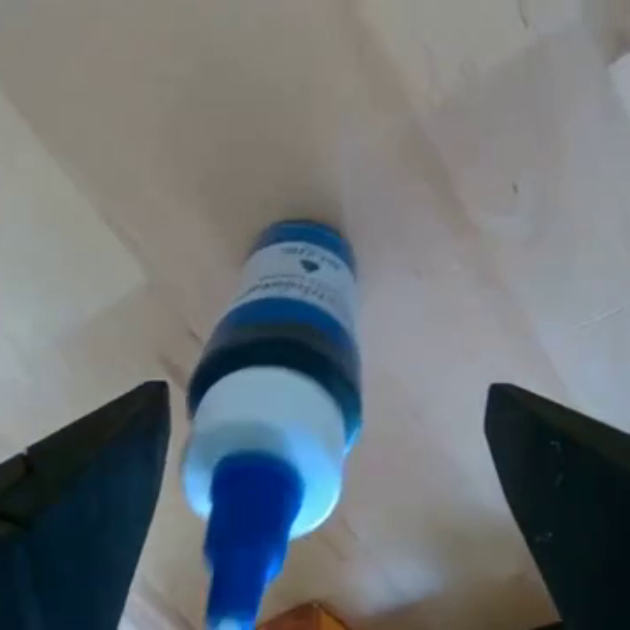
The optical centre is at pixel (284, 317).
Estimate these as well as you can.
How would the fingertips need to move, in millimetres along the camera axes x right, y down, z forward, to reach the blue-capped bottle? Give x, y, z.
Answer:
(-12, -5, -15)
